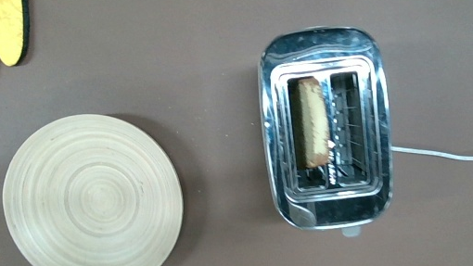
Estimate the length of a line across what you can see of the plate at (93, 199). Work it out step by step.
Real size ≈ 30.5 cm
Edges: (4, 203), (182, 203)
Size in the image = 182 − 4 = 178 px
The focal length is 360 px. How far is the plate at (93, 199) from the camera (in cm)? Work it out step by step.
Depth = focal length × real size ÷ size in the image = 360 × 30.5 ÷ 178 = 61.7 cm
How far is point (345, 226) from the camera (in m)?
0.447
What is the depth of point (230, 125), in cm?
61.4
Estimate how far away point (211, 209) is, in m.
0.633
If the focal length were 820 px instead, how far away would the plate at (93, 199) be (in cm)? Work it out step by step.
Depth = focal length × real size ÷ size in the image = 820 × 30.5 ÷ 178 = 140.5 cm
